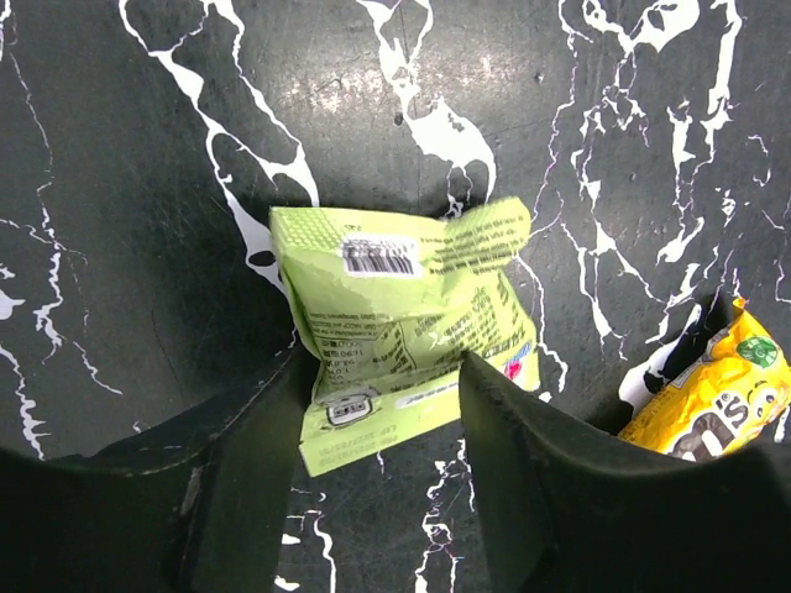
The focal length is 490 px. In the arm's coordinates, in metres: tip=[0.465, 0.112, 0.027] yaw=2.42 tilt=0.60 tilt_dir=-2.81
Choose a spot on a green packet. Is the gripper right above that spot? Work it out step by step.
Green packet: pixel (393, 293)
Where the gripper would land: (380, 361)
Offset right in the image: about -0.003 m
Offset up in the image: about 0.029 m
Image right, in the arm's axes = (cos(yaw), sin(yaw)) = (cos(2.42), sin(2.42)) = (-0.751, 0.661)
Image up, in the arm's axes = (-sin(yaw), cos(yaw)) = (-0.661, -0.751)
Move = offset right * image right + offset up * image up = -0.003 * (-0.751, 0.661) + 0.029 * (-0.661, -0.751) = (-0.017, -0.024) m
Goal = tip + move = (0.465, 0.112) + (-0.017, -0.024) = (0.448, 0.088) m
Length of the move = sqrt((-0.017)^2 + (-0.024)^2) = 0.029 m
Lined up (within 0.02 m)? 0.029 >= 0.02, so no
